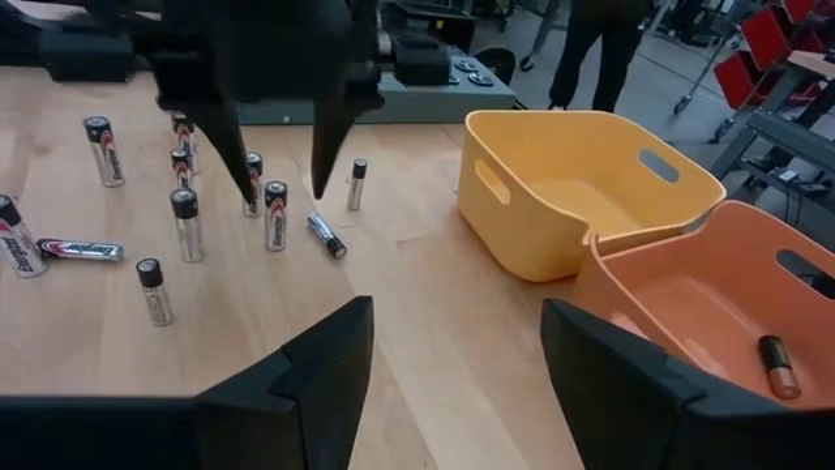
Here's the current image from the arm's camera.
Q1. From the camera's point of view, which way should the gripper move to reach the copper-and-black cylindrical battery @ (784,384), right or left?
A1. Right

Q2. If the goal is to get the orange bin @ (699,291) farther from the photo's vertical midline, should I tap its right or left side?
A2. Left

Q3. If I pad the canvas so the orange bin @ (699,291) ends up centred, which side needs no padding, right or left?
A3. Left

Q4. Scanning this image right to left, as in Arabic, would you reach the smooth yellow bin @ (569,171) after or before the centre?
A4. Before

